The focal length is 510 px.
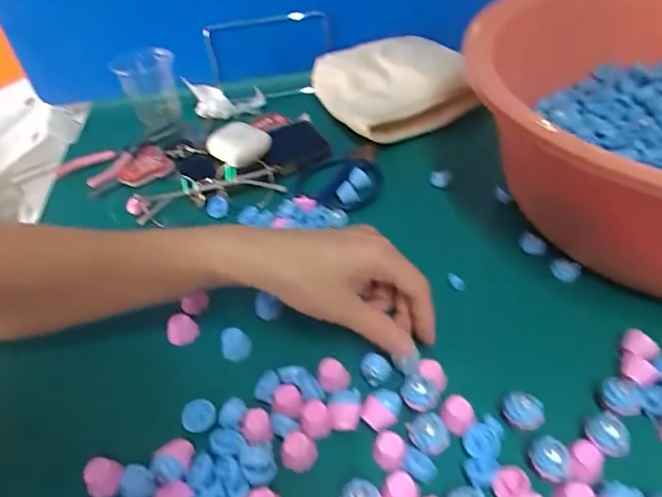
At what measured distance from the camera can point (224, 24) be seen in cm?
60.8

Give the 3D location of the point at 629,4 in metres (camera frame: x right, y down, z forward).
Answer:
(0.291, -0.238, 0.482)

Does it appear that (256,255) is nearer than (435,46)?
Yes

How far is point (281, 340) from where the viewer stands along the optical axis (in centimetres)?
36.7

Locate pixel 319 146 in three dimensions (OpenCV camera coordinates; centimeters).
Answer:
(-1.1, -10.4, 52.5)

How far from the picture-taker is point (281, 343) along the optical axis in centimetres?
36.5

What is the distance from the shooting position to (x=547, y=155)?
291 millimetres

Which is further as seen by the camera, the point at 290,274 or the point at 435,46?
the point at 435,46

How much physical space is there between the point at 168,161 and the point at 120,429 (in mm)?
282

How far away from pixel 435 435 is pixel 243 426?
0.114 m

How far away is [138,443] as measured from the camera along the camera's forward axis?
345 mm

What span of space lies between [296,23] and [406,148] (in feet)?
0.806

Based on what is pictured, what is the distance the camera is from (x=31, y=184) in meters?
0.755

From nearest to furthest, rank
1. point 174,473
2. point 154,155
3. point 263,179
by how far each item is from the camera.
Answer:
point 174,473, point 263,179, point 154,155

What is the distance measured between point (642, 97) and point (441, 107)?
196 mm

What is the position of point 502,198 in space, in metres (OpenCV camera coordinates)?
(0.151, -0.044, 0.441)

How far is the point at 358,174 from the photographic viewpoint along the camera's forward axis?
1.555 ft

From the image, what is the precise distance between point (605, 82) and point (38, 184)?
2.419 feet

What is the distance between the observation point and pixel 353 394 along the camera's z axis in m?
0.311

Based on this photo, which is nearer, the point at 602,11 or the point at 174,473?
the point at 174,473

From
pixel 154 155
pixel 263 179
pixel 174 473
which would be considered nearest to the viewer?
pixel 174 473

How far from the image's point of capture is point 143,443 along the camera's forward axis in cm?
34.6

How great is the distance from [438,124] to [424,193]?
4.01 inches
